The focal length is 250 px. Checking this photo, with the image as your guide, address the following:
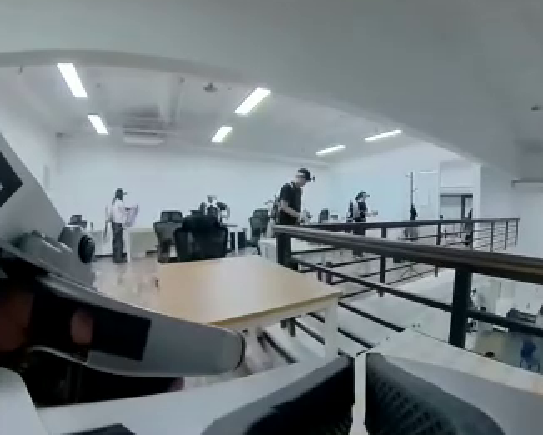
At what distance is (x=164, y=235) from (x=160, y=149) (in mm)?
2609

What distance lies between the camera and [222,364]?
12.2cm

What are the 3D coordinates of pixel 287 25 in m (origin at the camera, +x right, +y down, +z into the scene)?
(0.028, -1.590, 1.882)

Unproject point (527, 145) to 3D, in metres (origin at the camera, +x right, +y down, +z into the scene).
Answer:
(4.836, -1.587, 3.184)

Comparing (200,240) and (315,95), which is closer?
(315,95)

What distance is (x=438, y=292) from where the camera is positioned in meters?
2.602

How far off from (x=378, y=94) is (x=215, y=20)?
164.1 cm

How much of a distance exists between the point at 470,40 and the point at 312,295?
10.075 feet

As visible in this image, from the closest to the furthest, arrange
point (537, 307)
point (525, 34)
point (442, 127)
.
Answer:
1. point (525, 34)
2. point (442, 127)
3. point (537, 307)

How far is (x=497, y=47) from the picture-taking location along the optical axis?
1.754m

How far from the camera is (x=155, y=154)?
5331 mm

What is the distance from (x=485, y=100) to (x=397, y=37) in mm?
1865

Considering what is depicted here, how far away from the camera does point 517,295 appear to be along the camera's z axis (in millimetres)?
3734

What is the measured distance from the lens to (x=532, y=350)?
2.850m

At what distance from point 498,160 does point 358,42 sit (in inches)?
142.24

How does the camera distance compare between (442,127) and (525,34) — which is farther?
(442,127)

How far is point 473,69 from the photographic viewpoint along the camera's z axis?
2.203m

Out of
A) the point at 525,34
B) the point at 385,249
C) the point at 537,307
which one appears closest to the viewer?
the point at 385,249

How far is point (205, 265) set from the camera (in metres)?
1.885

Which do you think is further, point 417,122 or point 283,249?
point 417,122

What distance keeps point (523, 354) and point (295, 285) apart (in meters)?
5.563

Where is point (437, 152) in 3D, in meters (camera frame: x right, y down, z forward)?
(3.145, -1.361, 4.132)

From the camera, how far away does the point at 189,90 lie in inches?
167.94
